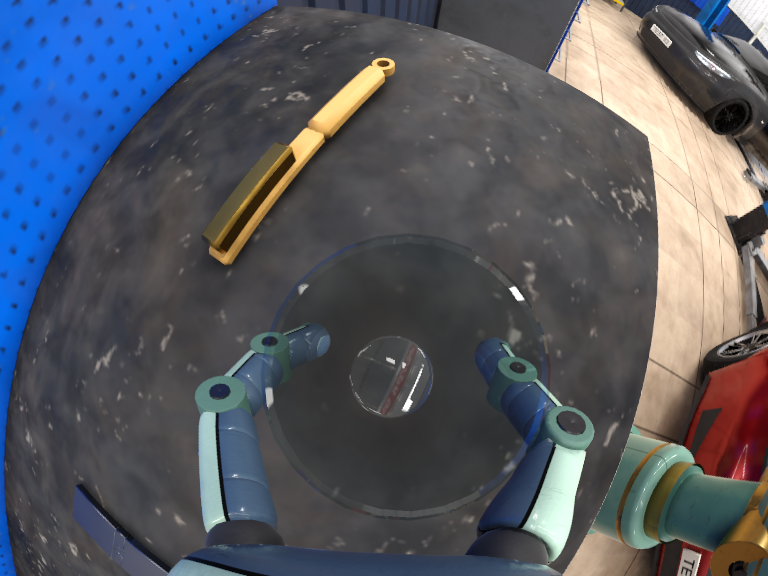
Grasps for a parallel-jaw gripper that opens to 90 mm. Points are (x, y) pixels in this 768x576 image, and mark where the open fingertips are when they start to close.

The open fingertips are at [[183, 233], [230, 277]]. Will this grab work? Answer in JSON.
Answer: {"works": false, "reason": "slips"}

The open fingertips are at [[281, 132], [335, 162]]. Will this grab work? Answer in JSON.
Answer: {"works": true}

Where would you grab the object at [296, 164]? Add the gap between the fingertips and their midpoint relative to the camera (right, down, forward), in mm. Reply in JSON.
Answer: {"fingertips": [[295, 133], [335, 149]], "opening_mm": 45, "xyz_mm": [-60, -128, 243]}

